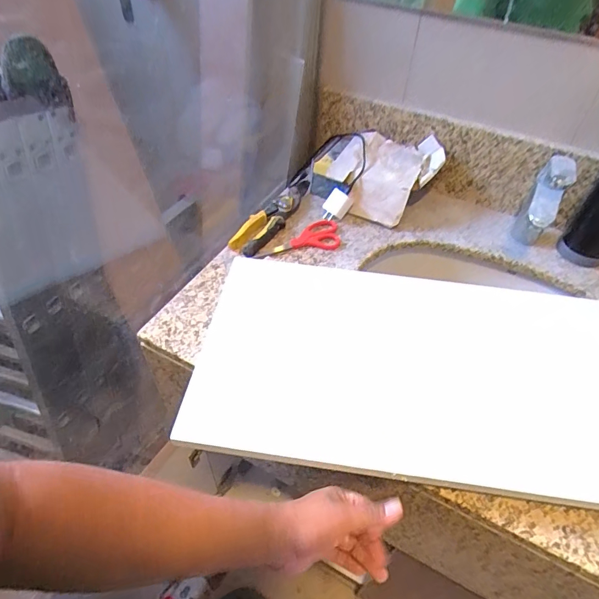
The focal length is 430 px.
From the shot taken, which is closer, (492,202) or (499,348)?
(499,348)

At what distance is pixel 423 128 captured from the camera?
2.673ft

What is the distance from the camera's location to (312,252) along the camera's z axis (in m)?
0.751

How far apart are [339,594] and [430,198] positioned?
106.2 centimetres

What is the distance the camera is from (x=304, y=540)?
1.333 ft

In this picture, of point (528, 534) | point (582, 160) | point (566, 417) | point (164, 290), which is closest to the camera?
point (528, 534)

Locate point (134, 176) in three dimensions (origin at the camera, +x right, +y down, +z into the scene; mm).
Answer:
(-456, -342, 1180)

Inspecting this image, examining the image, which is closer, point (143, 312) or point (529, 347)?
point (529, 347)

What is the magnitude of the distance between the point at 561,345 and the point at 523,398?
8.9 centimetres

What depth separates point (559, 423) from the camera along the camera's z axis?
57.0 centimetres

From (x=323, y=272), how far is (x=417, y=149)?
0.352 m

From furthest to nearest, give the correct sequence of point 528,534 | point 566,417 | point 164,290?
point 164,290, point 566,417, point 528,534

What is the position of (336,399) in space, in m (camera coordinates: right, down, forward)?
(0.060, 0.163, 0.694)

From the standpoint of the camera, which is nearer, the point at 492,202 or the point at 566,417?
the point at 566,417

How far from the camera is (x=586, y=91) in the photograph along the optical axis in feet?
2.263

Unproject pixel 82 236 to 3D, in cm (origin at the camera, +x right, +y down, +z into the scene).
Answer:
(-41.3, -12.1, 81.1)

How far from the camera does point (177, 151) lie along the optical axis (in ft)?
3.397

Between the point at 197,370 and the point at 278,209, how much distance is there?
0.346 m

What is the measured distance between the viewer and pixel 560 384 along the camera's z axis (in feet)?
1.898

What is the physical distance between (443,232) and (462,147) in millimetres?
165

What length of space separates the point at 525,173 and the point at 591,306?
0.300m

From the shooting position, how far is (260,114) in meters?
0.882

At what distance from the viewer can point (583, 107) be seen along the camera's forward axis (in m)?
0.705
